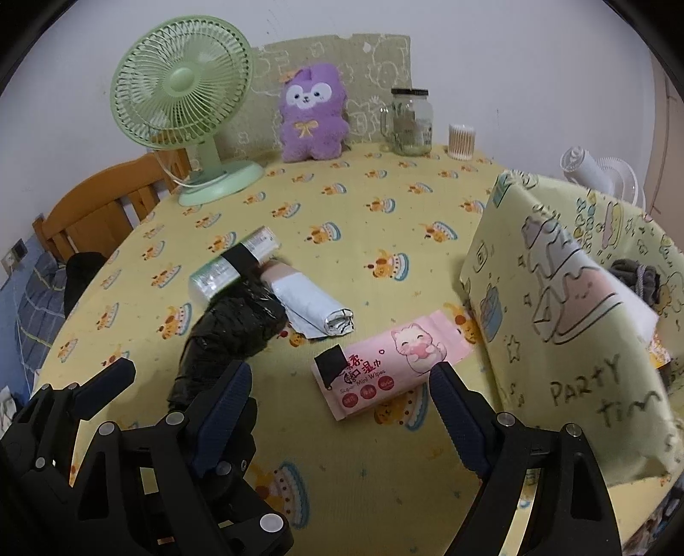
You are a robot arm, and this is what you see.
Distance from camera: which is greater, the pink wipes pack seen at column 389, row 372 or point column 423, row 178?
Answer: point column 423, row 178
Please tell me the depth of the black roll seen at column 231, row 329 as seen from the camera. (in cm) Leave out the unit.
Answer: 14.9
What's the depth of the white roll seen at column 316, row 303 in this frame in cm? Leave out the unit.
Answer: 16.9
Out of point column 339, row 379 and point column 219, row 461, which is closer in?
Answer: point column 219, row 461
